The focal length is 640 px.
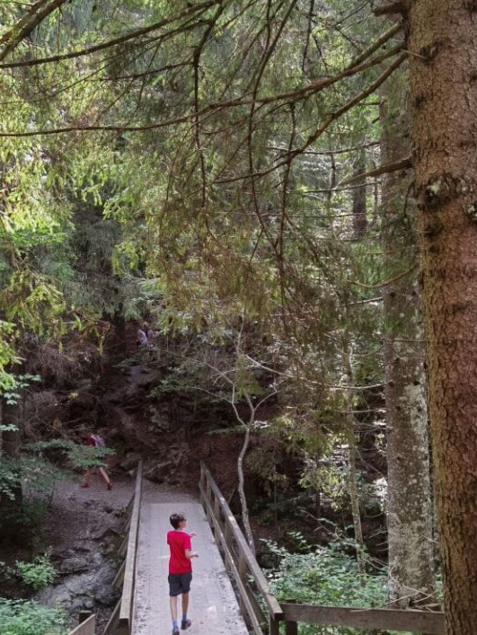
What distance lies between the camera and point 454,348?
259 cm

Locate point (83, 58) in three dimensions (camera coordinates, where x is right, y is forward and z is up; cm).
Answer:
(-118, 495, 195)

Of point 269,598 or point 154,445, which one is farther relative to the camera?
point 154,445

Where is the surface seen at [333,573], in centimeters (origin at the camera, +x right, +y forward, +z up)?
(123, 819, -331)

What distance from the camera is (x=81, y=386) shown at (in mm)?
21306

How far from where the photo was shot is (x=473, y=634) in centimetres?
243

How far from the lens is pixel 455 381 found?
2564 mm

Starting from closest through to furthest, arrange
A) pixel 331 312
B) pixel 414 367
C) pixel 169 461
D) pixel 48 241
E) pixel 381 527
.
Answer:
pixel 331 312, pixel 414 367, pixel 48 241, pixel 381 527, pixel 169 461

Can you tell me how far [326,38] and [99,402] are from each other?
56.9 ft

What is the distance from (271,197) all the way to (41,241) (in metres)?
6.96

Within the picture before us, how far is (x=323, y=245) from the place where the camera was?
4.93m

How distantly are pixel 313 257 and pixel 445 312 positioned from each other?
202cm

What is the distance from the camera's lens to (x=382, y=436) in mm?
11943

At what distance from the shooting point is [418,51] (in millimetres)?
2867

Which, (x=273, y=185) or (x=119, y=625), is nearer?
(x=273, y=185)

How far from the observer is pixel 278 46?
554 centimetres

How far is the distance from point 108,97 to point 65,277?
30.2ft

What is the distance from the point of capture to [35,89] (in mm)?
4409

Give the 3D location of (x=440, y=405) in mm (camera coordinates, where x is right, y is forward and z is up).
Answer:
(808, 2599, -355)

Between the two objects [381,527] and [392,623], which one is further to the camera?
[381,527]

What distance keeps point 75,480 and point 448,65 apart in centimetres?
1810

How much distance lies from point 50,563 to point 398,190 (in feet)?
37.9

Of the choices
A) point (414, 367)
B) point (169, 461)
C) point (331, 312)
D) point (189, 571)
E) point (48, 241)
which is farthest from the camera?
point (169, 461)
